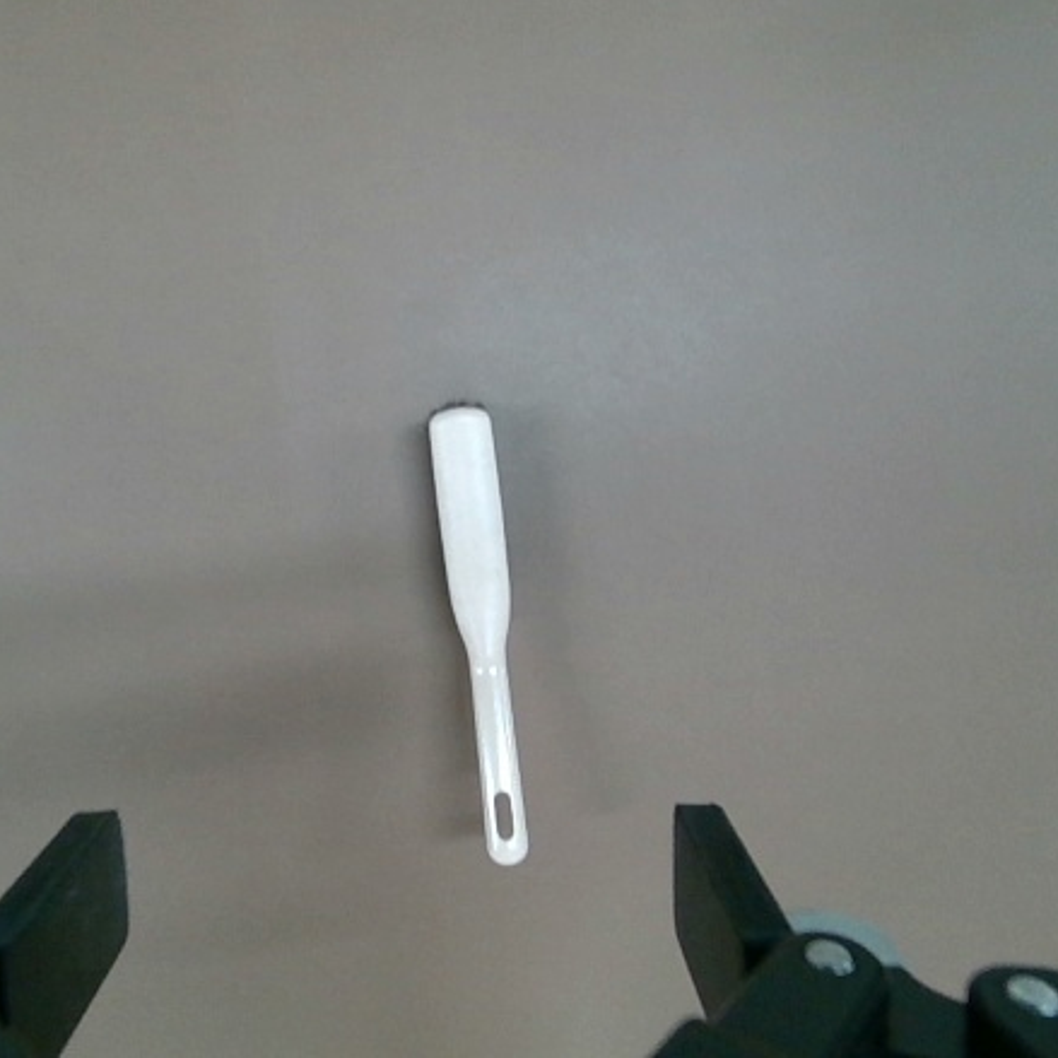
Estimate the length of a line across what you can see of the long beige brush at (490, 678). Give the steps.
Real size ≈ 28.5 cm
Edge pixels: (456, 405), (514, 864)
Size in pixels = √((514 − 456)² + (864 − 405)²) = 463 px
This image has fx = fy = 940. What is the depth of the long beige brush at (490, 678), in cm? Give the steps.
Depth = focal length × real size ÷ size in pixels = 940 × 28.5 ÷ 463 = 57.9 cm
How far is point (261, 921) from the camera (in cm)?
63.2
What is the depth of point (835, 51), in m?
0.600
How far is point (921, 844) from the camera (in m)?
0.632
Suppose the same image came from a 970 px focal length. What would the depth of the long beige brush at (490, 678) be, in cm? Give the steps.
Depth = focal length × real size ÷ size in pixels = 970 × 28.5 ÷ 463 = 59.7 cm
